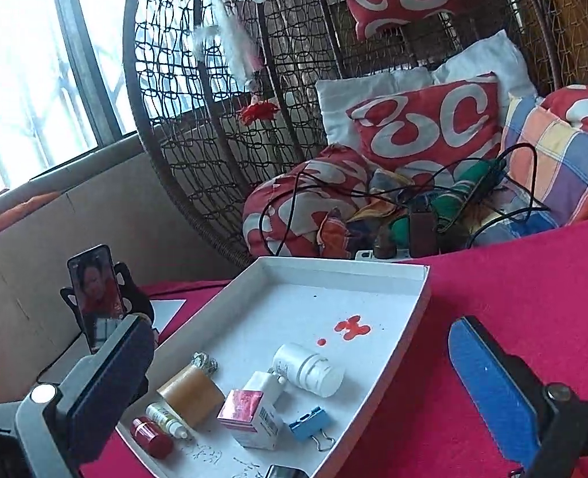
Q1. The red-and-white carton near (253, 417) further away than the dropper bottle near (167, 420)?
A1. No.

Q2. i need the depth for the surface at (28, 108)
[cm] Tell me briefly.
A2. Approximately 63.9 centimetres.

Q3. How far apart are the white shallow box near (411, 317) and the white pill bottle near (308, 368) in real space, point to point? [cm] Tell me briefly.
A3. The distance is about 10.2 centimetres.

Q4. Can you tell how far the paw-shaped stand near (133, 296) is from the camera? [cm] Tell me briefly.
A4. That's 45.5 centimetres.

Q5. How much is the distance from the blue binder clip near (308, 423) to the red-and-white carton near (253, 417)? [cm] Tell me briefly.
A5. Best guess: 4.8 centimetres.

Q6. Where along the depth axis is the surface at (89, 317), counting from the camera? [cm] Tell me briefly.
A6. Roughly 40.9 centimetres.

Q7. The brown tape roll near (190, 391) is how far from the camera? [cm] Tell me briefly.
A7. The brown tape roll near (190, 391) sits about 29.9 centimetres away.

